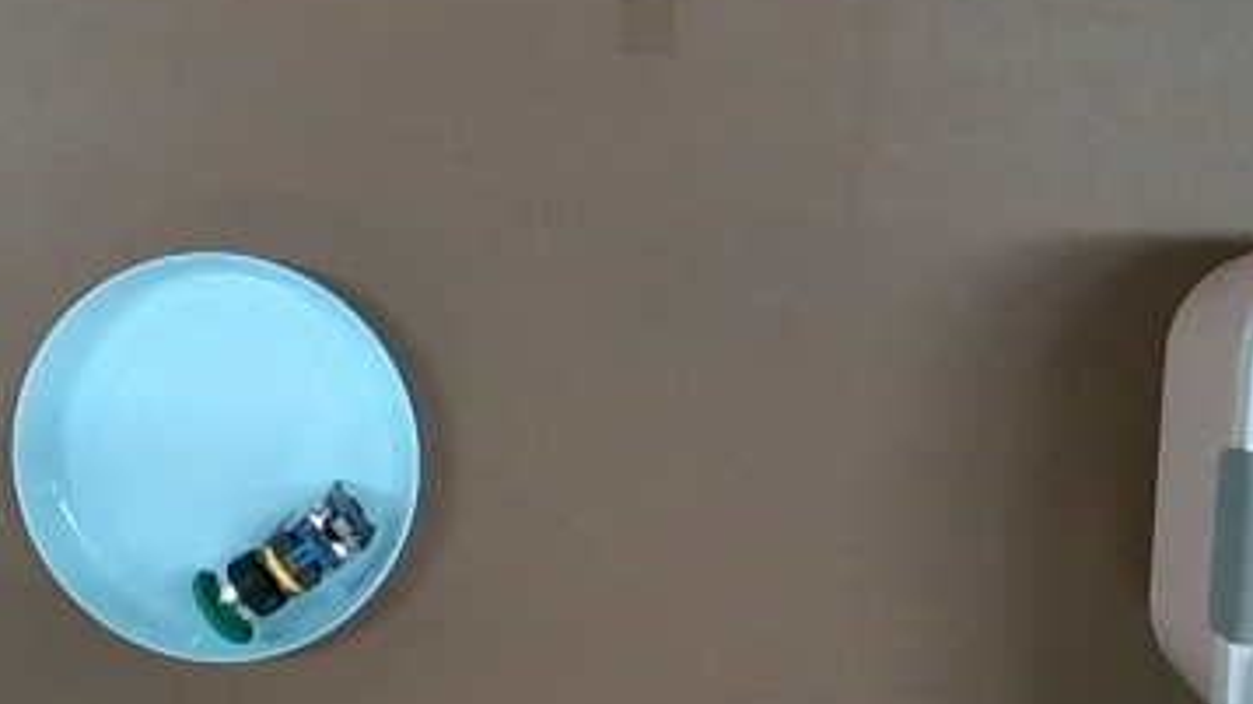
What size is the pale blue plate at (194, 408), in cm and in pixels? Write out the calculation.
Physical size ≈ 18.3 cm
Opposite edges: (217, 253), (217, 660)
Size in the image = 660 − 253 = 407 px
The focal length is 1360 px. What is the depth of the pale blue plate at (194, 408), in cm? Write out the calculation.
Depth = focal length × physical size ÷ size in the image = 1360 × 18.3 ÷ 407 = 61.1 cm
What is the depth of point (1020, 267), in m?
0.59
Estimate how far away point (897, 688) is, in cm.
61.3
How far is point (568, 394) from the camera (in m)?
0.61
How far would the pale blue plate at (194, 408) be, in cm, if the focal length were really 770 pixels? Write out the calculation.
Depth = focal length × physical size ÷ size in the image = 770 × 18.3 ÷ 407 = 34.6 cm
